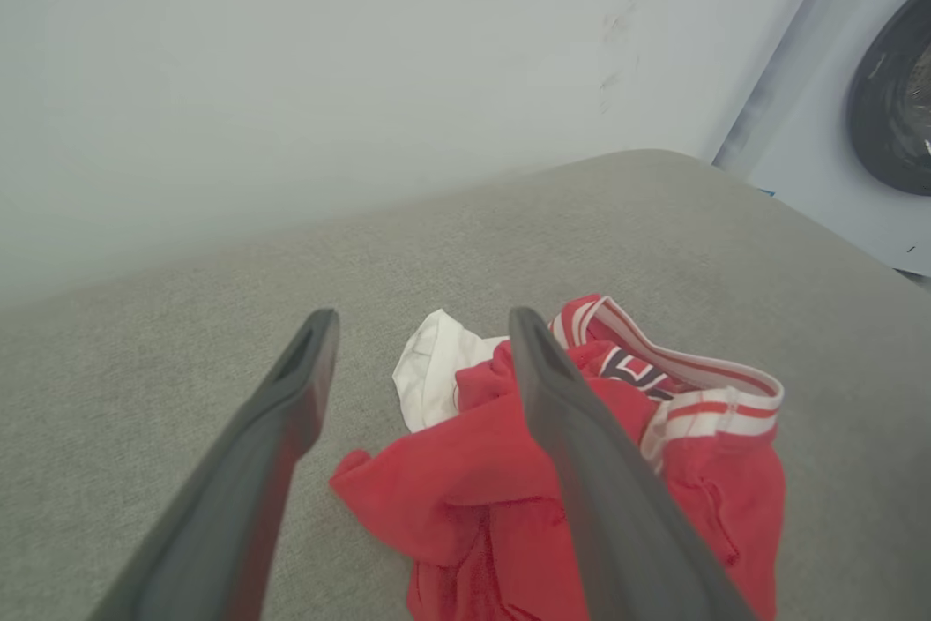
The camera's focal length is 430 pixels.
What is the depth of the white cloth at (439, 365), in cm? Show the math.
True size: about 6.7 cm
Opposite edges: (404, 419), (464, 329)
Apparent size = sqrt((464 - 404)^2 + (419 - 329)^2) = 108 px
Distance from the camera = focal length * true size / apparent size = 430 * 6.7 / 108 = 26.7 cm
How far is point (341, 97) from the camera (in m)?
0.502
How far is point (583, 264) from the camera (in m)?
0.367
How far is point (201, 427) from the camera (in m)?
0.233
